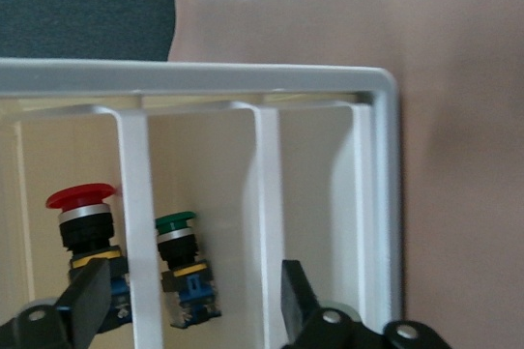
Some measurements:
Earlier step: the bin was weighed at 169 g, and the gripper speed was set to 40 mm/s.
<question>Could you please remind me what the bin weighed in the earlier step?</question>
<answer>169 g</answer>
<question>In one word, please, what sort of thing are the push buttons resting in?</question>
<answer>Bin</answer>
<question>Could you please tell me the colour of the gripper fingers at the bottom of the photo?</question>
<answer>Black</answer>
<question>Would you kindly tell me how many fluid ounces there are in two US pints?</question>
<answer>There are 32 US fluid ounces in two US pints.</answer>
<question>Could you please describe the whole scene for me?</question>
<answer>A pale container with dividers holds two push buttons, one with a red cap and one with a green cap, in separate compartments. Black gripper fingers reach in from the bottom edge. Outside the container there is a plain pinkish-brown surface and a dark area at the top left.</answer>
<question>In the left-right direction, how far is the red-capped button at <85, 239> from the fingers? Roughly is fine. Spell it out.</question>
<answer>Left by seven centimetres.</answer>
